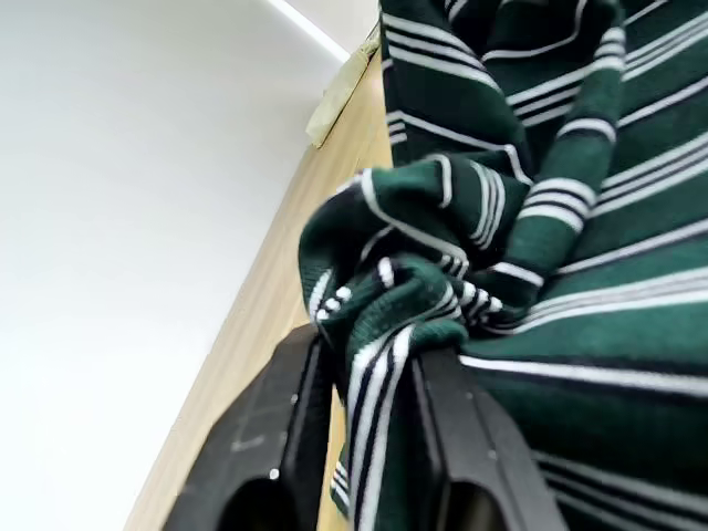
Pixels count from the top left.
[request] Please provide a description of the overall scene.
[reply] A dark gripper holds a bunched portion of dark green fabric with white and black stripes, which fills much of the right side of the view. Behind it lies a light wood-toned surface with a pale, cream-coloured item near its far end. A plain whitish area occupies the left side.
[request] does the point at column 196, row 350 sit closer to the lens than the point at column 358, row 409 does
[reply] No.
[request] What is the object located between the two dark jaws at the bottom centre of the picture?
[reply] It is a piece of dark green fabric with white and black stripes.
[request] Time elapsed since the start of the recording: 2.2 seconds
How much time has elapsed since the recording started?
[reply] 2.2 seconds
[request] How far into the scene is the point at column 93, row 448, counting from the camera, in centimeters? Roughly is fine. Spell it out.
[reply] Forty-seven centimetres.
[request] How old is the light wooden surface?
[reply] The photo cannot show its age.
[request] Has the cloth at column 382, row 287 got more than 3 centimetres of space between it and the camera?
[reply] Yes.
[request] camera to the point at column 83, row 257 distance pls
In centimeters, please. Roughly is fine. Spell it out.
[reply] Fifty-one centimetres.
